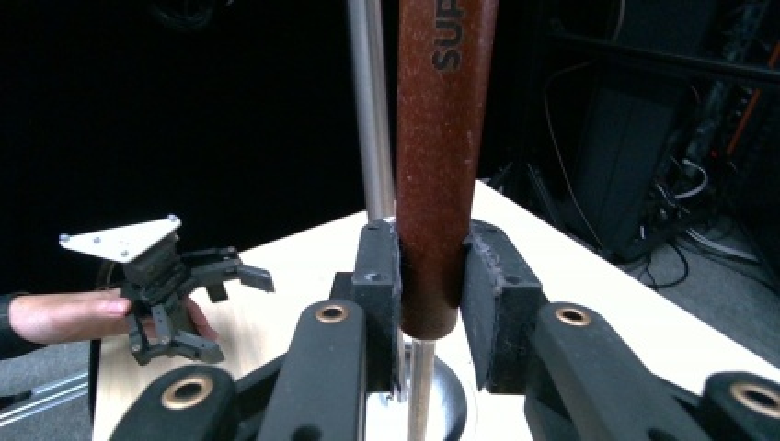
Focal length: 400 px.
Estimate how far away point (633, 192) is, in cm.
125.9
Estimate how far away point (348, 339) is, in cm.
6.0
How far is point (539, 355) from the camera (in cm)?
6.9
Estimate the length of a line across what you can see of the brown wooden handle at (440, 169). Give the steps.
Real size ≈ 1.6 cm
Opposite edges: (397, 168), (475, 170)
Size in the image = √((475 − 397)² + (170 − 168)²) = 78 px
